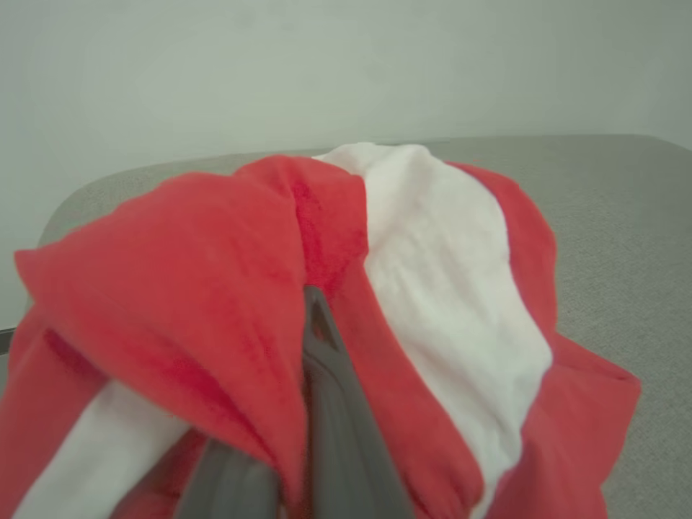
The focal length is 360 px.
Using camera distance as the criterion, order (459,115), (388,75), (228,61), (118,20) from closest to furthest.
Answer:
(118,20)
(228,61)
(388,75)
(459,115)

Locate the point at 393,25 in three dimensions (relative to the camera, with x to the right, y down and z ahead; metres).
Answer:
(0.051, -0.254, 0.408)

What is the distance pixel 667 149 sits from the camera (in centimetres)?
53.7

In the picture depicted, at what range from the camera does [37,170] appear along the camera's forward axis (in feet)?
1.16

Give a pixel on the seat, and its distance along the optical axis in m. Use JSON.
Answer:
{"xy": [680, 253], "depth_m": 0.344}

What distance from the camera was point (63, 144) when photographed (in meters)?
0.35

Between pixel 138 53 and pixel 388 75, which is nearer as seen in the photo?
pixel 138 53

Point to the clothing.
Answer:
(196,288)

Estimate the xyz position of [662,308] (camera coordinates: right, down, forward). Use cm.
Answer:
(24.1, 3.7, 28.3)

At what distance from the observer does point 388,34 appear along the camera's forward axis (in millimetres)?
412

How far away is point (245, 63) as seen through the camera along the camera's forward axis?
37.3 centimetres

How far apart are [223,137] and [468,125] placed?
1.120 feet

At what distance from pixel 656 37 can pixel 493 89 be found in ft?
0.91

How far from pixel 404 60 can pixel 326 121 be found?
0.368 feet

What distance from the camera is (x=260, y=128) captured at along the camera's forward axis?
1.396ft

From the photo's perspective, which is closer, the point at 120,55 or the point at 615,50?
the point at 120,55

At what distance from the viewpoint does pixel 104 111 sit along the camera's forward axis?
346mm

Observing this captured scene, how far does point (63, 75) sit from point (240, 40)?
0.557 ft

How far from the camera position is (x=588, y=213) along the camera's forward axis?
0.36 metres
